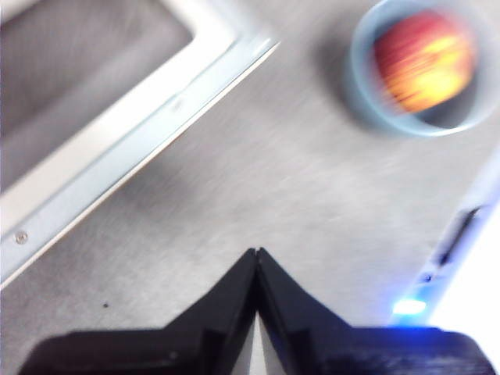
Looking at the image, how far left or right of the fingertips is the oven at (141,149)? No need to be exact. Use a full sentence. The lateral move that lines the hand up with the oven at (141,149) is 8 centimetres to the left.
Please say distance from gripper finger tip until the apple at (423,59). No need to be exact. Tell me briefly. Distance from the fingertips to the apple at (423,59): 23 centimetres.
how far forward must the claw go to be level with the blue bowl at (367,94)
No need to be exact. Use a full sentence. Projected onto the approach axis, the distance from the fingertips to the blue bowl at (367,94) comes to 19 centimetres.
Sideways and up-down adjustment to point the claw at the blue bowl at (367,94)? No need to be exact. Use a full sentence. Before approaching the blue bowl at (367,94), the arm must first move 9 centimetres to the right and 4 centimetres up.
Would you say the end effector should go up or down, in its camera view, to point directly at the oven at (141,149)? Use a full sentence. Judging by the wrist camera, the tool tip reaches alignment with the oven at (141,149) by moving up.
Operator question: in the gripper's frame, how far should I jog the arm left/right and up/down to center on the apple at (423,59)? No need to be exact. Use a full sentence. In the end effector's frame, pointing the fingers straight at the apple at (423,59) calls for a shift of 12 centimetres to the right and 7 centimetres up.
